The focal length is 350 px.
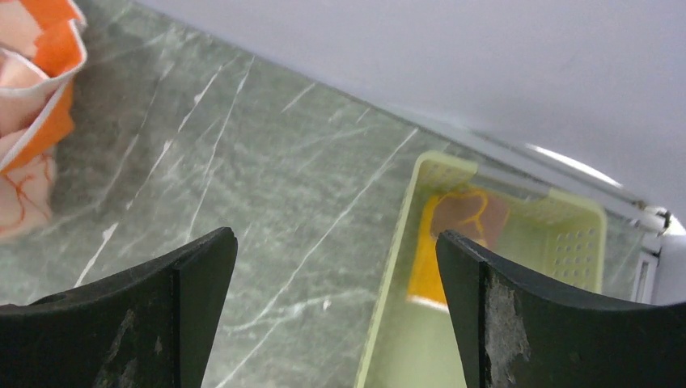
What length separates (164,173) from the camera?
0.42m

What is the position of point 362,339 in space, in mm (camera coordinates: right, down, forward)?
(14, 164, 391)

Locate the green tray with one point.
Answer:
(394, 274)

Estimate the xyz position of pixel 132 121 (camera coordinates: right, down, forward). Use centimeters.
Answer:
(-27.2, -8.9, 43.6)

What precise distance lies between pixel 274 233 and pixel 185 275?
0.32 m

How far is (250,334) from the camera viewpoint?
383mm

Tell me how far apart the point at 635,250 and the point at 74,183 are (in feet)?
2.31

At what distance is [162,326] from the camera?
9.1cm

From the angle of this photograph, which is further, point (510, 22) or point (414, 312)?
point (414, 312)

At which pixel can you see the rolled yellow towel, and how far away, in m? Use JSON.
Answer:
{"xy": [429, 267], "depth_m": 0.368}

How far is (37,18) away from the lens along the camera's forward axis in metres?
0.42

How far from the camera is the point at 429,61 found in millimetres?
379

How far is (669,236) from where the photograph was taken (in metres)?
0.47

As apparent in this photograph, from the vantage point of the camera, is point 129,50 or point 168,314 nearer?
point 168,314

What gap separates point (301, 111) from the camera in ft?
1.50

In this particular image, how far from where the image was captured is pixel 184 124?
0.44 m

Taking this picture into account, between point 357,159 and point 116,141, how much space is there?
29.8 centimetres

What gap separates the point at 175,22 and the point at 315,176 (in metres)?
0.29

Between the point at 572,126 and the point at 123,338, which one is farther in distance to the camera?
the point at 572,126
